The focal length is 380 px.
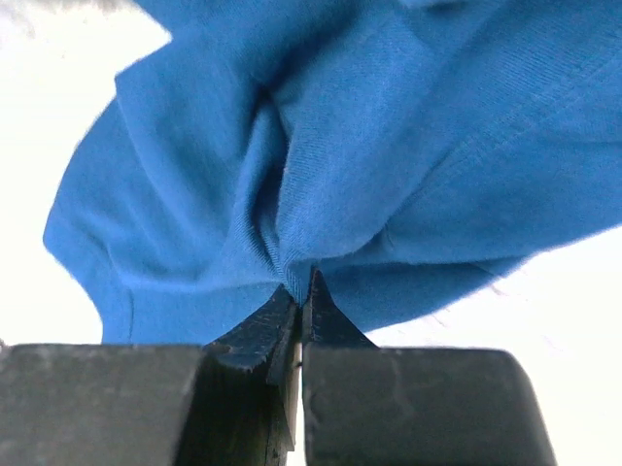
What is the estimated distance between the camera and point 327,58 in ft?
0.391

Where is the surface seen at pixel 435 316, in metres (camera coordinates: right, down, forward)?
(0.050, 0.036, 0.162)

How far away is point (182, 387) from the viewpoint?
32mm

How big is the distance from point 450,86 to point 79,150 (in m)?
0.150

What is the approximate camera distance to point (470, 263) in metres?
0.141

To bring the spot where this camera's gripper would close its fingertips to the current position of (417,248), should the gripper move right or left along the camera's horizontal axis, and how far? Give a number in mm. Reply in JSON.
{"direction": "right", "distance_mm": 40}

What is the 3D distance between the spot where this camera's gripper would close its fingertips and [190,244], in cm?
5.1

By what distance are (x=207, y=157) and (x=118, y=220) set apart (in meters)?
0.064

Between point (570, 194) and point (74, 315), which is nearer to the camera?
point (570, 194)

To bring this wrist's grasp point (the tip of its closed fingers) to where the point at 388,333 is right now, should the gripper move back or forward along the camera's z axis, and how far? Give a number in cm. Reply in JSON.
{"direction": "forward", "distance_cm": 2.2}

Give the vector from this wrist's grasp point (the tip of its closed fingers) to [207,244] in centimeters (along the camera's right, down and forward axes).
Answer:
(-3.9, -1.3, 0.4)

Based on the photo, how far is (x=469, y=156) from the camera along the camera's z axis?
12.1cm

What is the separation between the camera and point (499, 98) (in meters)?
0.114

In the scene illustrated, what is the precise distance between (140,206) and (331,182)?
0.307 ft

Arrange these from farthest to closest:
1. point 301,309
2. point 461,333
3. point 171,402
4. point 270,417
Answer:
point 461,333, point 301,309, point 270,417, point 171,402

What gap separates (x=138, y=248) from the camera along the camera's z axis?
0.560ft

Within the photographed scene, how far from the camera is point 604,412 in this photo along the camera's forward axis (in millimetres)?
162

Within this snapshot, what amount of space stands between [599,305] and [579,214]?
48mm

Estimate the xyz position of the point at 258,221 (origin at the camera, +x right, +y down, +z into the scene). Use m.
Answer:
(-0.021, -0.003, 0.132)

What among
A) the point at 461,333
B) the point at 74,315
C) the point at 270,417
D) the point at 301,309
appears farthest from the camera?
the point at 74,315

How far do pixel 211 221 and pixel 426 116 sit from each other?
0.086m

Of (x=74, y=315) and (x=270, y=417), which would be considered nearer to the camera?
(x=270, y=417)

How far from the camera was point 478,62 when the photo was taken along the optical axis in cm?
11.1

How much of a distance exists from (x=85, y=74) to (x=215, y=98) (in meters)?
0.074

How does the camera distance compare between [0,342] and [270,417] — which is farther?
[0,342]

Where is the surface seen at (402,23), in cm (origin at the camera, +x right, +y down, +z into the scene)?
(2.4, -5.9, 10.8)

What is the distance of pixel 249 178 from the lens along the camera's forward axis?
130mm
